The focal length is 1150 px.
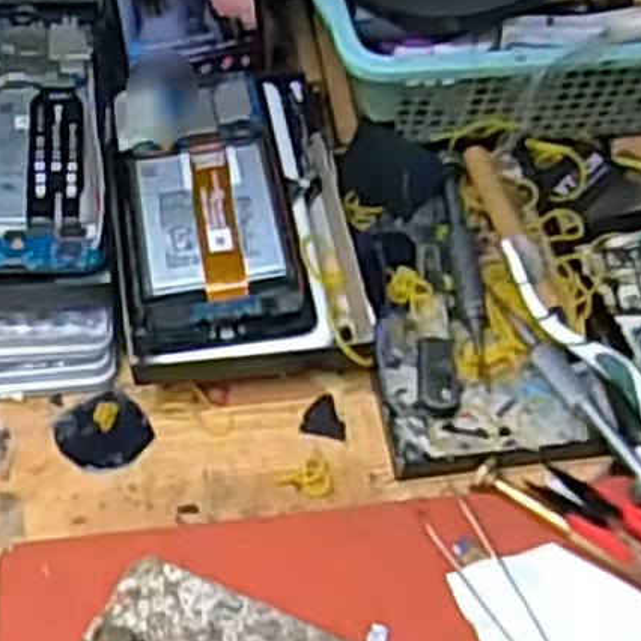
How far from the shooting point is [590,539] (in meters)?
0.435

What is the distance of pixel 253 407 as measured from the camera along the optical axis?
1.585 ft

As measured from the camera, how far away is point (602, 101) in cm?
54.7

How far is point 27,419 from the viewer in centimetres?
47.2

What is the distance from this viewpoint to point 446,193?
0.539 metres

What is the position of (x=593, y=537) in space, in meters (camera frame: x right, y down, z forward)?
(0.101, 0.081, 0.435)

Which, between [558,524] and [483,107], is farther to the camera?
[483,107]

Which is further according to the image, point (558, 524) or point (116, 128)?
point (116, 128)

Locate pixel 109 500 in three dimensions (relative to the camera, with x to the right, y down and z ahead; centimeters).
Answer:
(-8.4, 7.2, 45.1)

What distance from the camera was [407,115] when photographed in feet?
1.790

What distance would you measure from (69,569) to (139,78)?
24.2cm

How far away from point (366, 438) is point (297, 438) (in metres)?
0.028

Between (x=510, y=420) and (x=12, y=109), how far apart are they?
0.835 ft

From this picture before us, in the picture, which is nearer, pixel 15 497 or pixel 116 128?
pixel 15 497

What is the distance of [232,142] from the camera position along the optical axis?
52.1 centimetres

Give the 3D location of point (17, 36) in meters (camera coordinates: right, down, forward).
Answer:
(-0.141, -0.132, 0.531)

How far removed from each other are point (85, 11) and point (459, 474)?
11.12 inches

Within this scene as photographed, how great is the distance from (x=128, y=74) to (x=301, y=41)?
97mm

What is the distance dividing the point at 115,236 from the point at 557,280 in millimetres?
190

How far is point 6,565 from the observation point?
1.398 feet

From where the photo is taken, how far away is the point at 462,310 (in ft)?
1.643
